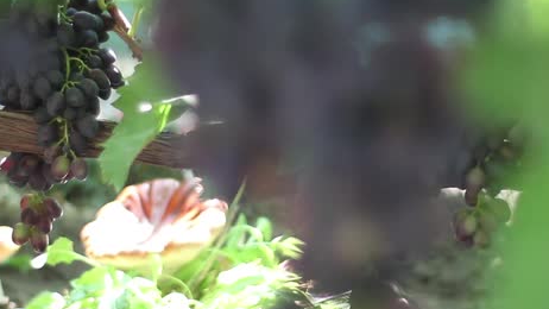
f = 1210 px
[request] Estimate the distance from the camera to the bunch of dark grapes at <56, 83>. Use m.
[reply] Maybe 1.216 m.
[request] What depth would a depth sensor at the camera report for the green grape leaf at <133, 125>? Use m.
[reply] Looks like 1.111 m.
